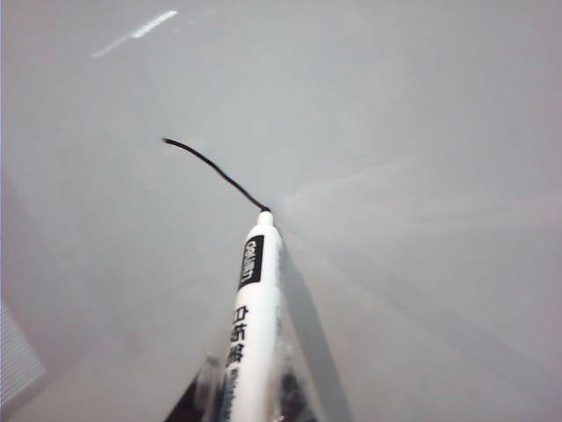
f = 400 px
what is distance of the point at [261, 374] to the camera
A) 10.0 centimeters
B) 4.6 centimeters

A) 10.0 centimeters

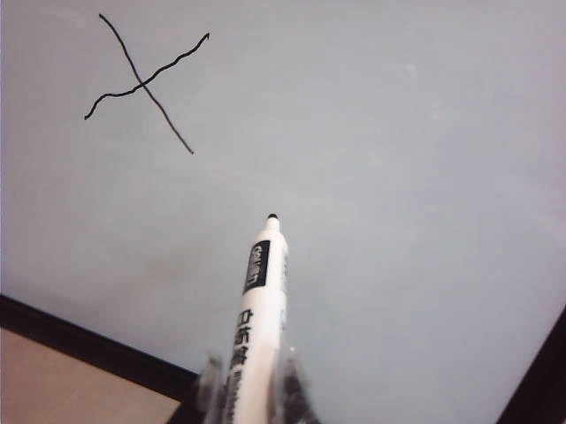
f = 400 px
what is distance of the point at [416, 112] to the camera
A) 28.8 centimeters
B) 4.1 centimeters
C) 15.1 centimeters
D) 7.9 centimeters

A) 28.8 centimeters

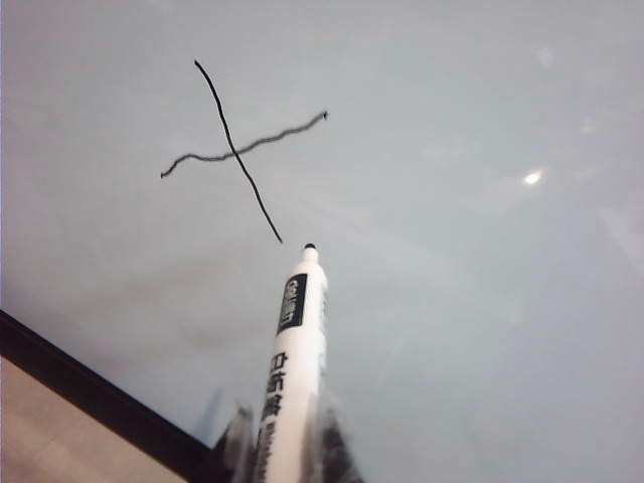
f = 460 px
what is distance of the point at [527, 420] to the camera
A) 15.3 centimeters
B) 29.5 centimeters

B) 29.5 centimeters

